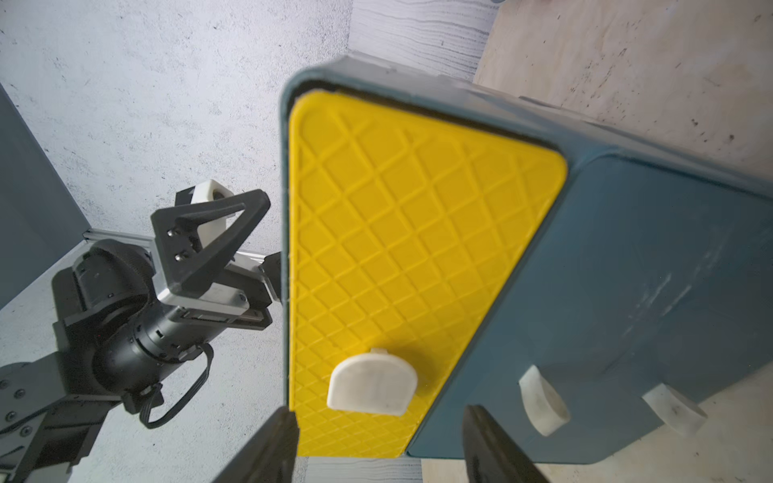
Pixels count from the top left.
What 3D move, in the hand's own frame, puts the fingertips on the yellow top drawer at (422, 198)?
0.6 cm to the right, 6.7 cm up and 0.9 cm forward

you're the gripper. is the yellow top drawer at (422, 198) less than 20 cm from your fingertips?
yes

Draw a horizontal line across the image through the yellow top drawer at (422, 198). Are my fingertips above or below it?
below

